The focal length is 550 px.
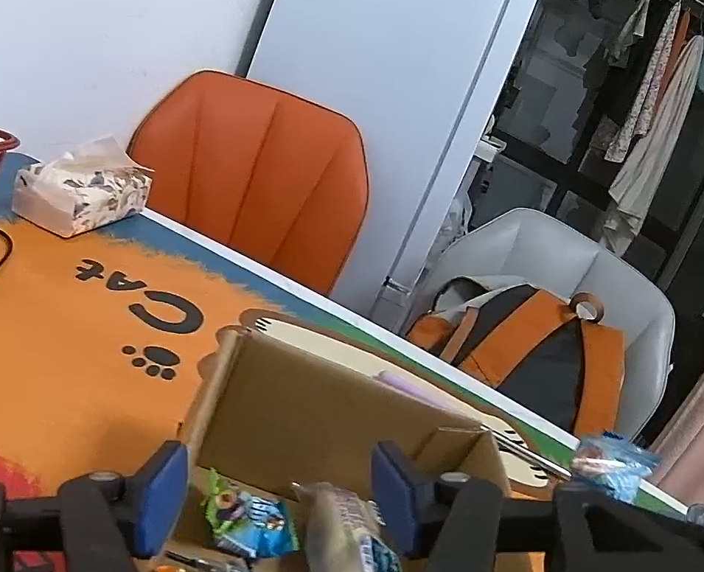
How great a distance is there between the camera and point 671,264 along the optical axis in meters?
2.947

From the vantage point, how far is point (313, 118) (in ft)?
3.618

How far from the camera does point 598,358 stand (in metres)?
0.817

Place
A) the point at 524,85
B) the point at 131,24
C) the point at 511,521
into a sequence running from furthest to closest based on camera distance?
1. the point at 524,85
2. the point at 131,24
3. the point at 511,521

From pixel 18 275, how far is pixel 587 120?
3179 mm

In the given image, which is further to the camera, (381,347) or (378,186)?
(378,186)

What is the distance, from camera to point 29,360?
330mm

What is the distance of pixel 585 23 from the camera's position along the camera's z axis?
10.013ft

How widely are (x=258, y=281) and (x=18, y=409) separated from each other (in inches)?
13.20

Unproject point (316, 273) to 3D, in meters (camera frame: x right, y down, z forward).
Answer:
(-0.070, -0.024, 1.094)

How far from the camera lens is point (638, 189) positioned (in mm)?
2331

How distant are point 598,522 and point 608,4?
2.929 metres

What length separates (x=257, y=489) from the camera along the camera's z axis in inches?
12.16

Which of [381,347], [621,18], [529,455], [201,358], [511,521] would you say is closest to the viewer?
[511,521]

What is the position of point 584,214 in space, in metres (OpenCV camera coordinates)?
(1.439, -0.452, 3.155)

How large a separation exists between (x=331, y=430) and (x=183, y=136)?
0.861 meters

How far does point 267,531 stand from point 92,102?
81.1cm

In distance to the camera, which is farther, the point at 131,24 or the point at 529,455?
the point at 131,24

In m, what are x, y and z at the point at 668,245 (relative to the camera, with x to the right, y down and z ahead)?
(1.964, -0.273, 2.990)

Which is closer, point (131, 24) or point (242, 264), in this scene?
point (242, 264)

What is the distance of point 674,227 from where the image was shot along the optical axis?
2971mm

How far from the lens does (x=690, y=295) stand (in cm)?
262.0

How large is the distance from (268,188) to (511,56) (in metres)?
0.579
